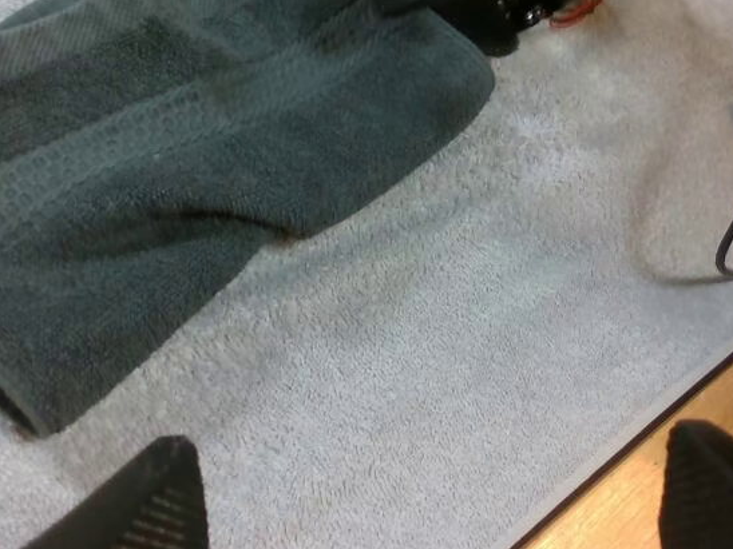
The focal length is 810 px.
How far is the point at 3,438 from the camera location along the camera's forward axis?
27.8 centimetres

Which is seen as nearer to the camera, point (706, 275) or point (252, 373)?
point (252, 373)

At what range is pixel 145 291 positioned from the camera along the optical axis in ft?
1.032

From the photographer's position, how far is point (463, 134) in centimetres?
41.3

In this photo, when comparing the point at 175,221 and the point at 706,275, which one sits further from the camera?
the point at 706,275

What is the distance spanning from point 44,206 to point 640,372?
0.960 feet

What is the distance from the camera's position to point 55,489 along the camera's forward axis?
28.0 cm

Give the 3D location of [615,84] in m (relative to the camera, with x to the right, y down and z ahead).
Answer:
(0.147, -0.112, 0.479)

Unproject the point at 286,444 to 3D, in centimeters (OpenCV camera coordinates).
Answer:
(-3.1, 6.7, 32.1)

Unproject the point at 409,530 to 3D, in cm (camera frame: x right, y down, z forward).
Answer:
(1.8, 10.5, 33.2)

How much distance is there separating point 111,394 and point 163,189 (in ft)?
0.278

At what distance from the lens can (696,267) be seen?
1.518ft

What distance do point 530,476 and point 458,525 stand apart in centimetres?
4.6

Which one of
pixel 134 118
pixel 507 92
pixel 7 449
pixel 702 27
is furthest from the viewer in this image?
pixel 702 27

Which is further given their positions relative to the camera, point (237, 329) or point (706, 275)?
point (706, 275)

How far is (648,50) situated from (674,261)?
14.0 centimetres

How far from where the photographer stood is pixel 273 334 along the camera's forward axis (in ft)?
1.093

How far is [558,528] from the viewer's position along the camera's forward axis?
1.193ft

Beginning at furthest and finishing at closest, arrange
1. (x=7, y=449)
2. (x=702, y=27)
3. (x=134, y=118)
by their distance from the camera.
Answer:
(x=702, y=27)
(x=134, y=118)
(x=7, y=449)

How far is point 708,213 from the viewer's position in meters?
0.483

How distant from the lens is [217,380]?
1.039ft

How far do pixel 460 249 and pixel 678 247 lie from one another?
151 mm

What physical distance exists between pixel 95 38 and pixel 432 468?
22.5cm
